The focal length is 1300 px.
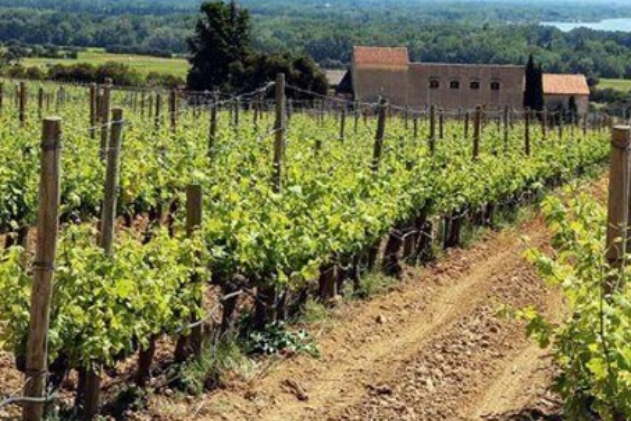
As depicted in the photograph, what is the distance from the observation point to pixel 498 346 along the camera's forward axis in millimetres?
11267

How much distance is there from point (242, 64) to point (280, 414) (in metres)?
54.5

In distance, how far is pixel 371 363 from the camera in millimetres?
10579

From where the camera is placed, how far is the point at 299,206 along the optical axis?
1154 cm

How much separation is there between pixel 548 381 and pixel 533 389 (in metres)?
0.24

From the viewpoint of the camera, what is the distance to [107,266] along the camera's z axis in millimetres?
8163

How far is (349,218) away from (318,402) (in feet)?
11.3

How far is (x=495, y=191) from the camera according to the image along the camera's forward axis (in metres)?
18.9

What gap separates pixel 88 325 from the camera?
7938 mm

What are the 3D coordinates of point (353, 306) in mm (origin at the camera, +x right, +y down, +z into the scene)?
(377, 944, 12790)

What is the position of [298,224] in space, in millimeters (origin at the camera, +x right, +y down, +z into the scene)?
(-148, 120, 11198)

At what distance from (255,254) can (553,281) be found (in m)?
3.59

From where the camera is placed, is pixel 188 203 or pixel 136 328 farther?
pixel 188 203

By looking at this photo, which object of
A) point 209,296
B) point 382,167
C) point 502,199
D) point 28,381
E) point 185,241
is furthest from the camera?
point 502,199

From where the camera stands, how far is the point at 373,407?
29.5ft

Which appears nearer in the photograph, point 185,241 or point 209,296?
point 185,241

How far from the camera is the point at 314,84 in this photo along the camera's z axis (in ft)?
217

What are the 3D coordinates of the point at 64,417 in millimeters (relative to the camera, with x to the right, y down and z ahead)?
(-1559, 1290, 8196)

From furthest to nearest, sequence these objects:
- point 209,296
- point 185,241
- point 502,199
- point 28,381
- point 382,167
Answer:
1. point 502,199
2. point 382,167
3. point 209,296
4. point 185,241
5. point 28,381

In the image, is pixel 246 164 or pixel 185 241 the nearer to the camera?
pixel 185 241

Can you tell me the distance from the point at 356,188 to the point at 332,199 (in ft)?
3.74

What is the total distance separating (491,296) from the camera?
13.8 meters

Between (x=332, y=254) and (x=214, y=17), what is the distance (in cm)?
5208
